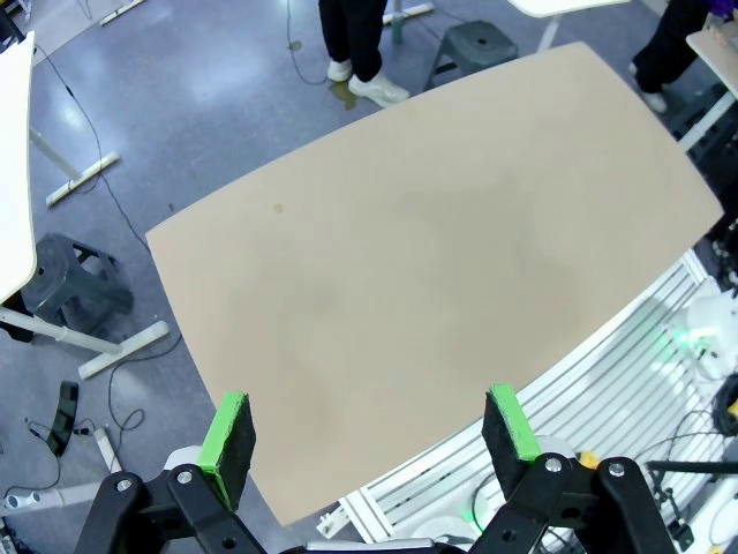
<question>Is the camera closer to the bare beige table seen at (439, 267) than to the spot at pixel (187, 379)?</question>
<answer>Yes.</answer>
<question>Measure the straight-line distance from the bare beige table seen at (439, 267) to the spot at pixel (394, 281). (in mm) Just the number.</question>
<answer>83</answer>
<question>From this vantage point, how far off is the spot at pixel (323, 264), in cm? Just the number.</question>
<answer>72.4</answer>
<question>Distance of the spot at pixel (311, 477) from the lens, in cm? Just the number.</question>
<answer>61.7</answer>
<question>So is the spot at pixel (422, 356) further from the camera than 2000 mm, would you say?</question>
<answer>No.</answer>
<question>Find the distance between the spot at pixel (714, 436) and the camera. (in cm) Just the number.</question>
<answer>74.3</answer>
